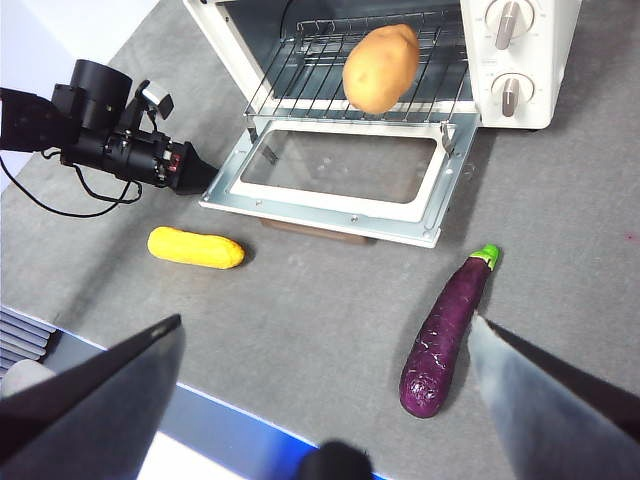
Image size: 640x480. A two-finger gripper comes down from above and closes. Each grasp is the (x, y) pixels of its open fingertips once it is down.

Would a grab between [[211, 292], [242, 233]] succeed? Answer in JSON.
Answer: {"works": false, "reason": "off_balance"}

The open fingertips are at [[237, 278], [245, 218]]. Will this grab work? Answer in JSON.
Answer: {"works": false, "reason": "off_balance"}

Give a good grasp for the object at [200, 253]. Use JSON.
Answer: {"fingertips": [[183, 279], [209, 228]]}

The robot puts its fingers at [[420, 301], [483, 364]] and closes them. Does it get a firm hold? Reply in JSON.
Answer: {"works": true}

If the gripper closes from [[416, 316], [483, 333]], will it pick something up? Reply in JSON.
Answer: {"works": true}

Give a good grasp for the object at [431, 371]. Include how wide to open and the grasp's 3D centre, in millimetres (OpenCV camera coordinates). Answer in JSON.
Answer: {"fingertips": [[422, 314], [478, 334]], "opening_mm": 51, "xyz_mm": [106, 75, 395]}

